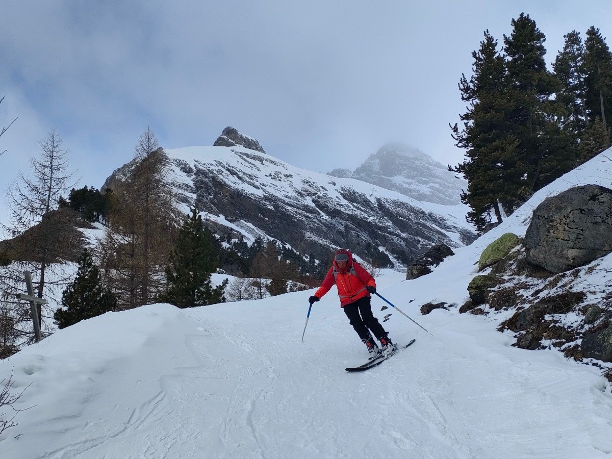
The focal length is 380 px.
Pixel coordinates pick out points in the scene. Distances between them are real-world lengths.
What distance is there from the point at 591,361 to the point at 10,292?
17418 millimetres

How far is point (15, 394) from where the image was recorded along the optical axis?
333cm

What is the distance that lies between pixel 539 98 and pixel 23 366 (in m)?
26.4

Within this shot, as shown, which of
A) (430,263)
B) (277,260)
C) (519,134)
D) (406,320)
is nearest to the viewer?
(406,320)

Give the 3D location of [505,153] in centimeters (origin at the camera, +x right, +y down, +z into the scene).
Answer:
(962, -372, 1922)

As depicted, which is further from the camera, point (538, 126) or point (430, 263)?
point (538, 126)

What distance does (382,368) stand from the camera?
19.4ft

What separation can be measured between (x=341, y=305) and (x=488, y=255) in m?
5.27

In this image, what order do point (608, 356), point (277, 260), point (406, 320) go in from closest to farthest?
point (608, 356) < point (406, 320) < point (277, 260)

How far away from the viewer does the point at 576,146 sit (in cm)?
2182

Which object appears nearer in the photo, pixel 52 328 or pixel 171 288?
pixel 52 328

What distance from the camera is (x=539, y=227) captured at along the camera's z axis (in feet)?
24.4

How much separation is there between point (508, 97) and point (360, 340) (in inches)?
698

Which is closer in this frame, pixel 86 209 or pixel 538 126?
pixel 538 126

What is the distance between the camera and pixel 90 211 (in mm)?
55160

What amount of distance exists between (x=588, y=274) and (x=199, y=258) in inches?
667

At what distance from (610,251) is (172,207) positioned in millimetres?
17612

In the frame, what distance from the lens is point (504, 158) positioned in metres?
19.3

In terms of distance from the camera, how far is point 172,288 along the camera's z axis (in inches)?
729

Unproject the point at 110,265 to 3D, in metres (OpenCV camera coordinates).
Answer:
(-9.31, 1.71, 17.12)

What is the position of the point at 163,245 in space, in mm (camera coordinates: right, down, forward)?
(-7284, 799, 18580)

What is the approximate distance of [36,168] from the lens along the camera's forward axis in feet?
52.3

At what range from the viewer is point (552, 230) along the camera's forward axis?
715 cm
